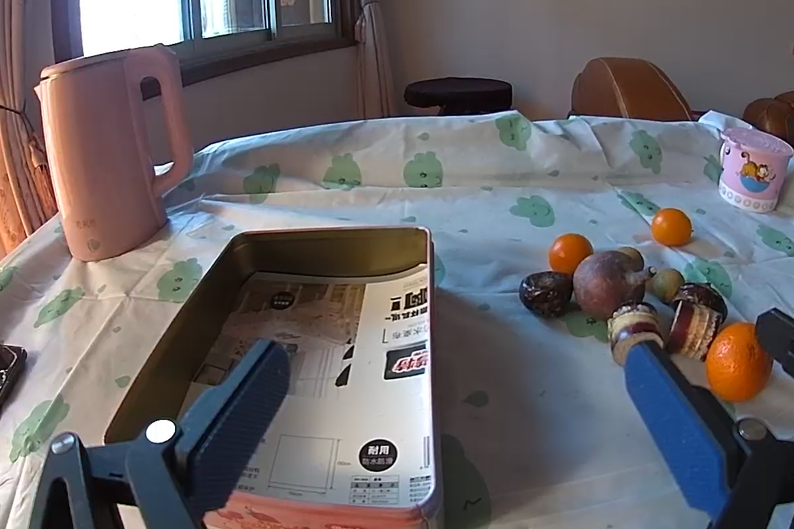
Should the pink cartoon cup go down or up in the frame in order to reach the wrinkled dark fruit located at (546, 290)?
down

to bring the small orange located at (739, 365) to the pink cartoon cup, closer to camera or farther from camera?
farther

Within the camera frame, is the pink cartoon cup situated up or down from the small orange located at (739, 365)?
up

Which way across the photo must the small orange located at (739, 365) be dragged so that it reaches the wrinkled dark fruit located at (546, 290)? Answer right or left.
left

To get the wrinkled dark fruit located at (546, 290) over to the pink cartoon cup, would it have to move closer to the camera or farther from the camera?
farther

